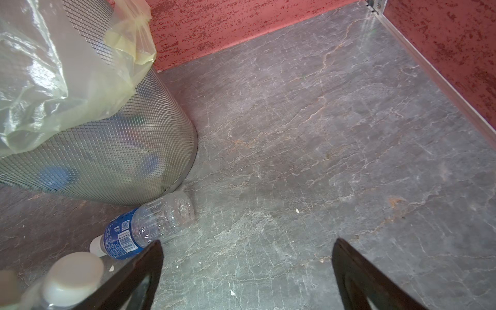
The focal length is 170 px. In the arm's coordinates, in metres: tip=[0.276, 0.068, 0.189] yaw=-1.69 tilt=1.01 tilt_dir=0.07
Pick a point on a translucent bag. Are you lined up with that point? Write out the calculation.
Translucent bag: at (61, 88)
Spot straight below the gripper: (280, 253)
Gap right in the picture ≈ -0.115 m
Gap up in the picture ≈ 0.093 m
Picture right, in the arm's axes = (cos(yaw), sin(yaw)) = (cos(-1.69), sin(-1.69)) = (-0.119, -0.993)
Picture up, in the arm's axes = (-sin(yaw), cos(yaw)) = (0.993, -0.119)
Move = gap right · picture right + gap up · picture up = -0.115 · (-0.119, -0.993) + 0.093 · (0.993, -0.119) = (0.106, 0.103) m
Target = tip + move = (0.276, 0.068) + (0.106, 0.103) = (0.382, 0.171) m
Distance to move = √(0.106² + 0.103²) = 0.148 m
Lined up (within 0.02 m)? 0.148 ≥ 0.02, so no
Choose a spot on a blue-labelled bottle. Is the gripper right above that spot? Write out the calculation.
Blue-labelled bottle: at (159, 220)
Spot straight below the gripper: (280, 253)
Gap right in the picture ≈ -0.161 m
Gap up in the picture ≈ 0.040 m
Picture right, in the arm's axes = (cos(yaw), sin(yaw)) = (cos(-1.69), sin(-1.69)) = (-0.119, -0.993)
Picture up, in the arm's axes = (-sin(yaw), cos(yaw)) = (0.993, -0.119)
Move = gap right · picture right + gap up · picture up = -0.161 · (-0.119, -0.993) + 0.040 · (0.993, -0.119) = (0.059, 0.155) m
Target = tip + move = (0.276, 0.068) + (0.059, 0.155) = (0.335, 0.223) m
Distance to move = √(0.059² + 0.155²) = 0.166 m
Lined up (within 0.02 m)? 0.166 ≥ 0.02, so no
